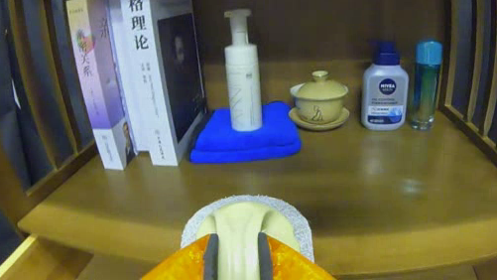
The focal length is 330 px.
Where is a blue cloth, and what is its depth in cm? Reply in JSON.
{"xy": [225, 145], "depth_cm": 39.2}
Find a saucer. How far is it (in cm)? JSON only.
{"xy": [310, 125], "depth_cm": 44.3}
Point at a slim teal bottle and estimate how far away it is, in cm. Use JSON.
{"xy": [424, 90], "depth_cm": 40.1}
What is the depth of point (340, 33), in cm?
47.6
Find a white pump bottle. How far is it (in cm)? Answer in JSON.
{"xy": [239, 54], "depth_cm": 41.1}
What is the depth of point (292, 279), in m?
0.10
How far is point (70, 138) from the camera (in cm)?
38.3
